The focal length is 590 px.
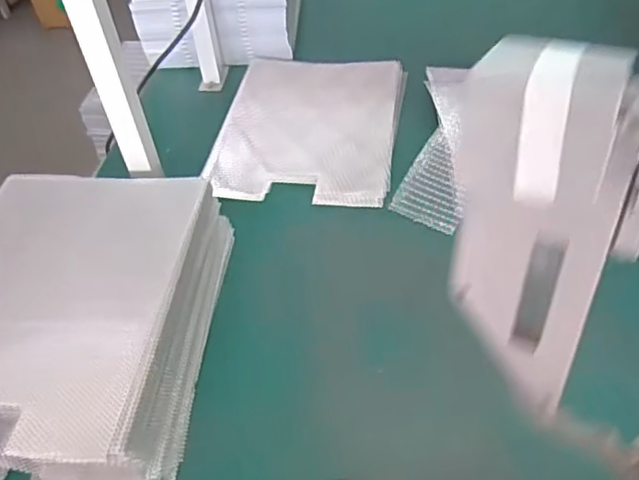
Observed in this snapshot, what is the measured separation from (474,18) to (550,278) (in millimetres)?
1183

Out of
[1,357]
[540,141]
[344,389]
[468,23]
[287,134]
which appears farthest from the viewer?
[468,23]

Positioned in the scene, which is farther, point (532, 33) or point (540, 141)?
point (532, 33)

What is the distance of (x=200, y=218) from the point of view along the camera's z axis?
2.168 feet

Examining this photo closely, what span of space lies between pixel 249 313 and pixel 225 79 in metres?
0.431

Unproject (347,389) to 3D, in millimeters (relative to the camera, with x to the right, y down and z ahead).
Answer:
(37, 197, 775)

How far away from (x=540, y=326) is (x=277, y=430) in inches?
21.24

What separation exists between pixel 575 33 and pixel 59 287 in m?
1.103

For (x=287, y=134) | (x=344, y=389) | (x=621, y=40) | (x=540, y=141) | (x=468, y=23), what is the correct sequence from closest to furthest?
(x=540, y=141) → (x=344, y=389) → (x=287, y=134) → (x=621, y=40) → (x=468, y=23)

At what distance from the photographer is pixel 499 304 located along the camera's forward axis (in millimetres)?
289

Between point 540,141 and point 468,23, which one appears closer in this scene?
point 540,141

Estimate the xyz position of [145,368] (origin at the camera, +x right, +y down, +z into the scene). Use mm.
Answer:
(-153, 113, 516)

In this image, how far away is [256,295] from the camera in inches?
30.92

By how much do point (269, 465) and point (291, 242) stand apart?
0.287m

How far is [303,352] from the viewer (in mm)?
783

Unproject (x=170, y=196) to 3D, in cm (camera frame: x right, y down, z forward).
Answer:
(-18.0, -5.2, 71.2)

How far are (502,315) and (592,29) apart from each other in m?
1.124

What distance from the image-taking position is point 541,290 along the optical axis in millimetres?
275

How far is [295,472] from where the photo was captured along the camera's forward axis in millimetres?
744

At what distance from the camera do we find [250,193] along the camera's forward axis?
0.792 m

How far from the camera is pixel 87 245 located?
684mm

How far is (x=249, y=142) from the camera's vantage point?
85.3 centimetres

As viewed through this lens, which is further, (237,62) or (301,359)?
(237,62)
